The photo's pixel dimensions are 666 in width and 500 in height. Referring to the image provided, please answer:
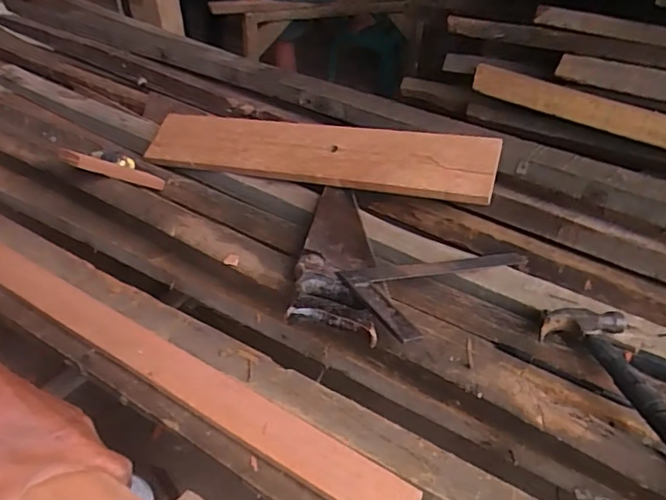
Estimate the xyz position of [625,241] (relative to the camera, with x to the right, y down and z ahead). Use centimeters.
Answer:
(36.9, -1.1, 65.9)

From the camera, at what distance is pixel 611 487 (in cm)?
45.3

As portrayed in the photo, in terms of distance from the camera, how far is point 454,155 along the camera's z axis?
754 millimetres

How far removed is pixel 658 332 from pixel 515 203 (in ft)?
0.843

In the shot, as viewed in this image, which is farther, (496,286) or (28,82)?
(28,82)

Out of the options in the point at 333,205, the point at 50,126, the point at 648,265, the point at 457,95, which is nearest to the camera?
the point at 648,265

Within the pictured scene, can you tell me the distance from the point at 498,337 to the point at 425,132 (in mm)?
351

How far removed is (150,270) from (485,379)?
1.667 ft

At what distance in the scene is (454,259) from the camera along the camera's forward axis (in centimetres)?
68.7

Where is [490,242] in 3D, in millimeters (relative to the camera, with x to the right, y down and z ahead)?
(222, -10, 736)

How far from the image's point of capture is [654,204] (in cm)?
63.4

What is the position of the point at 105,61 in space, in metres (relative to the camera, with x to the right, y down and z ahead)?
(-0.540, -0.445, 1.287)

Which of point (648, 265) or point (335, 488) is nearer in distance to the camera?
point (335, 488)

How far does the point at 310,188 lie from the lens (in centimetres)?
84.2

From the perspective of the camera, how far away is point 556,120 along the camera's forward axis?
1.187m

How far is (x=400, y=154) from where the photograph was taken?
786 millimetres

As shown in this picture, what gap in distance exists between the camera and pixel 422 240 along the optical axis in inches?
28.76

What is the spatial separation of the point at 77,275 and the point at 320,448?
43.3 centimetres

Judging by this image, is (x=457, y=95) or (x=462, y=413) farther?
(x=457, y=95)

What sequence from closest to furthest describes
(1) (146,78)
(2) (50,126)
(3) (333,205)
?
(3) (333,205), (2) (50,126), (1) (146,78)

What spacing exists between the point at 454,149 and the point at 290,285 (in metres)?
0.326

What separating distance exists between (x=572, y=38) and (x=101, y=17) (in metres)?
1.115

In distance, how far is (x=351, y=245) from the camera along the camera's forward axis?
0.669 meters
